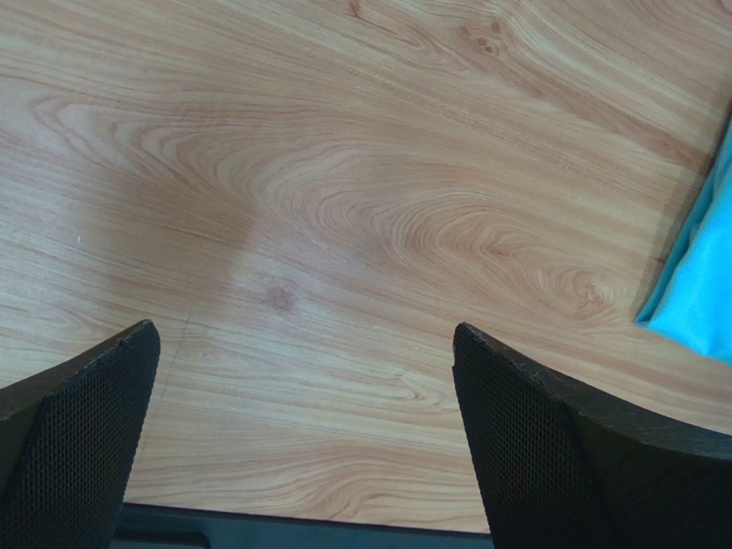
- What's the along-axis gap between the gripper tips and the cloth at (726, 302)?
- 11.8 centimeters
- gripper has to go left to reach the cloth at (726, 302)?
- no
